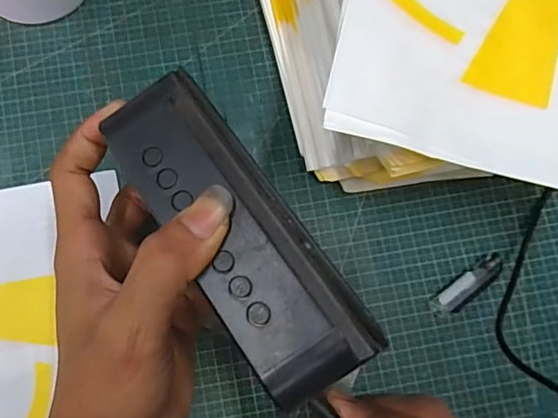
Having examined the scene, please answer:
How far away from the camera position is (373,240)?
362 mm

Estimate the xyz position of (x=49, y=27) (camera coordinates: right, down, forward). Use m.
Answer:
(-0.158, -0.125, 0.342)

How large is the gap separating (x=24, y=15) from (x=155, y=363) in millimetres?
273

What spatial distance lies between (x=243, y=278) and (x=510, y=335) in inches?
9.36

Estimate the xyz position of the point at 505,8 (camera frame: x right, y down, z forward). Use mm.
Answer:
(117, -108, 310)

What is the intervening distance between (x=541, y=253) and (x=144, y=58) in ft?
0.953

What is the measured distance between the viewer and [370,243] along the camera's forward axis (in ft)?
1.185

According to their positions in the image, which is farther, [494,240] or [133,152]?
[494,240]

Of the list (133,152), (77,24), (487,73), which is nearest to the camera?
(133,152)

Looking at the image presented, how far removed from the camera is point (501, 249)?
0.374 m

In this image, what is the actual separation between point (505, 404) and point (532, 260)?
9.2 centimetres

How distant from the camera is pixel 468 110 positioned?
0.293m

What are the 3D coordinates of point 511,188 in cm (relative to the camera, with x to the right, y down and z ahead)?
(14.8, -1.5, 38.7)

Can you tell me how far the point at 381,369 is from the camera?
0.350 m

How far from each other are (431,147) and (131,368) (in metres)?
0.182

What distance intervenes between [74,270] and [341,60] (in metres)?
0.164

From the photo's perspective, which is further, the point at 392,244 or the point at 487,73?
the point at 392,244

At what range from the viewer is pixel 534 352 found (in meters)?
0.369

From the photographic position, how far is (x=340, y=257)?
35.6 cm

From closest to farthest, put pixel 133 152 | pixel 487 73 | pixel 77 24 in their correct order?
pixel 133 152
pixel 487 73
pixel 77 24

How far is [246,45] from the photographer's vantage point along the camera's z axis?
0.369 meters

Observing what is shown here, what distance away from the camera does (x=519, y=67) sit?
1.000 feet

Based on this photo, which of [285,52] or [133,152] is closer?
[133,152]
